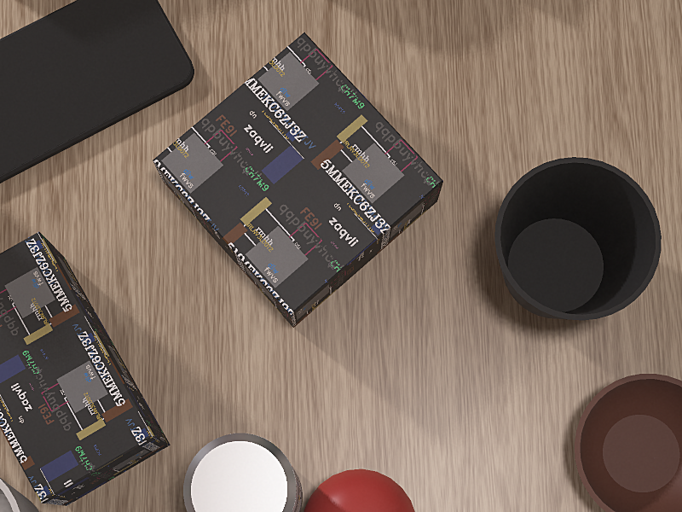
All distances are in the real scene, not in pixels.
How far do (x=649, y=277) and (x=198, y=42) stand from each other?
0.30m

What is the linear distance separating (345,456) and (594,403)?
0.14m

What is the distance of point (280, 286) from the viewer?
75.7 cm

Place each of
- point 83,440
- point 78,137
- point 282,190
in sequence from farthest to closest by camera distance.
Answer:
point 78,137
point 282,190
point 83,440

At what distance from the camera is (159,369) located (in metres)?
0.80

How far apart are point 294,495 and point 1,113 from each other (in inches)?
12.18

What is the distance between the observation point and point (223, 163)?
30.34 inches

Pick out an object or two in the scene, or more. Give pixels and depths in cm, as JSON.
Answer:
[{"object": "box", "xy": [64, 381], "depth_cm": 72.4}]

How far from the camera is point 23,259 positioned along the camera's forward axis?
73.7 cm

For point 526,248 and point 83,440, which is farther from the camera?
point 526,248

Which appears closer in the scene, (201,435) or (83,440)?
(83,440)

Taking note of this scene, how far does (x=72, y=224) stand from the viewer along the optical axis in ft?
2.67

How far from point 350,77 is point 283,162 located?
0.09 meters

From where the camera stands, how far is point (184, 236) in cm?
81.3

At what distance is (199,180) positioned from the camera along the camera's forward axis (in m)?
0.77

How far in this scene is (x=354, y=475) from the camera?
74.4 centimetres

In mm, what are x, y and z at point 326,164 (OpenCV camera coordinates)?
(-8, -50, 771)

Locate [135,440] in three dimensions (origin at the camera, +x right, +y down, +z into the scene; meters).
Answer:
(-0.106, 0.095, 0.719)
